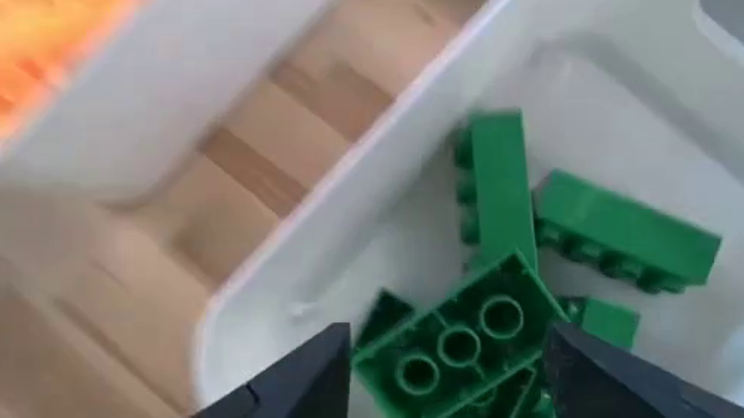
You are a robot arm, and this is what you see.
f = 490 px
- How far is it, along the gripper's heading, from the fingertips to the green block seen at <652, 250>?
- 6.6 cm
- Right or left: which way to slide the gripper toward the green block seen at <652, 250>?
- right
